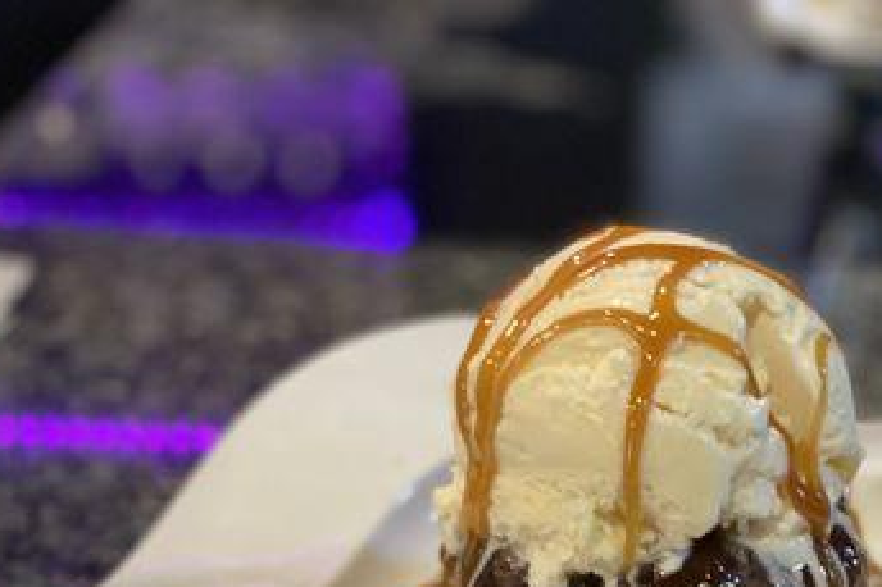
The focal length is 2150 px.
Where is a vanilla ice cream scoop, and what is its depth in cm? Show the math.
Position in the image: (647, 413)
Edge pixels: (457, 444), (847, 378)
Apparent size = sqrt((847 - 457)**2 + (444 - 378)**2) = 396 px
True size ~ 6.3 cm
Distance = focal length * true size / apparent size = 2150 * 6.3 / 396 = 34.2 cm
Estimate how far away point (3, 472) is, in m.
0.442
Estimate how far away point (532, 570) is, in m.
0.347
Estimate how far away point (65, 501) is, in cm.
43.2
